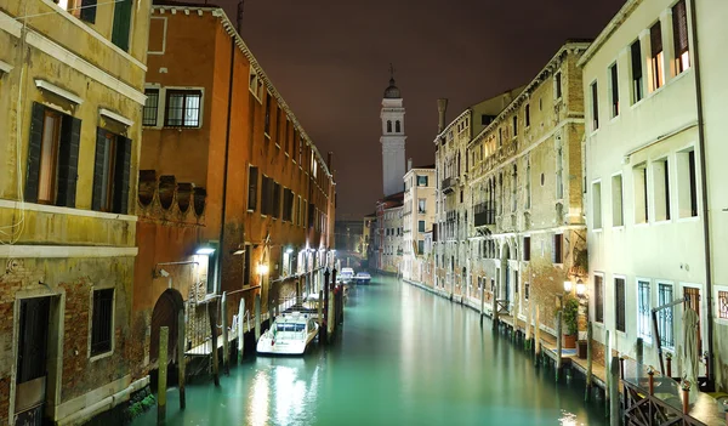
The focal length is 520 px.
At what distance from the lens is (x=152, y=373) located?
10797 millimetres

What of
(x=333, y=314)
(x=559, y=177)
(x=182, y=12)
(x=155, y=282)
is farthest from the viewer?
(x=333, y=314)

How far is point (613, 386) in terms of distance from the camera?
8977 millimetres

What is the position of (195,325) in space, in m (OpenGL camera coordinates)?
(-3.99, -2.68, -12.38)

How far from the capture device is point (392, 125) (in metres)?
67.7

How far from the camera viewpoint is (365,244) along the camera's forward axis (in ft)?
247

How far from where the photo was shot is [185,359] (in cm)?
1093

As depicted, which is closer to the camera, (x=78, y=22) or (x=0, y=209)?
(x=0, y=209)

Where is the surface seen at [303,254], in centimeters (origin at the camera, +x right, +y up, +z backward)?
(-311, -214, -2698)

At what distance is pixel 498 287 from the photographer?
78.2 feet

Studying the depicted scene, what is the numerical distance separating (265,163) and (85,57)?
10119 mm

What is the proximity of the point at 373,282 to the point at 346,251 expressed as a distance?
23422 millimetres

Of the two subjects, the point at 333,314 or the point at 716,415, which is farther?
the point at 333,314

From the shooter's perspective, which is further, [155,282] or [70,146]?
[155,282]

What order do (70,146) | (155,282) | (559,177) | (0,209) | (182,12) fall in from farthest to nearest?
(559,177), (182,12), (155,282), (70,146), (0,209)

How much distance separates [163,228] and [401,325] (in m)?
15.7

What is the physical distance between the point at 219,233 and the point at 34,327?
22.0 feet

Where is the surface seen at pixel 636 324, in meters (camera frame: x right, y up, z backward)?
(5.69, -2.33, -10.88)

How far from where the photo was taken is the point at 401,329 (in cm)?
2316

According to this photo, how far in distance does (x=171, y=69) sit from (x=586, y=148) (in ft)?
36.3

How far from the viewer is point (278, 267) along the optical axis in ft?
67.4

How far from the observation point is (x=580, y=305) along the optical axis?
46.4 ft

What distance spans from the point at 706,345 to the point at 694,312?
742 mm
